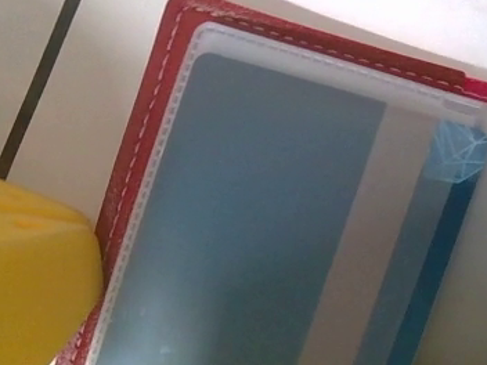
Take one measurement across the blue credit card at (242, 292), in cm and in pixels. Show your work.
Actual span ≈ 5.5 cm
Edge pixels: (131, 253), (413, 354)
Span in pixels = √((413 − 131)² + (354 − 253)²) = 300 px
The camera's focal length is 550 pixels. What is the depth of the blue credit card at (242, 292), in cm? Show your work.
Depth = focal length × actual span / span in pixels = 550 × 5.5 / 300 = 10.1 cm
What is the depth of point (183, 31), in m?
0.106
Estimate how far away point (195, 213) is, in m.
0.101
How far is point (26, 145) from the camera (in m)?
0.123
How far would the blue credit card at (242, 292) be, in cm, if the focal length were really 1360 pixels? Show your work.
Depth = focal length × actual span / span in pixels = 1360 × 5.5 / 300 = 24.9 cm
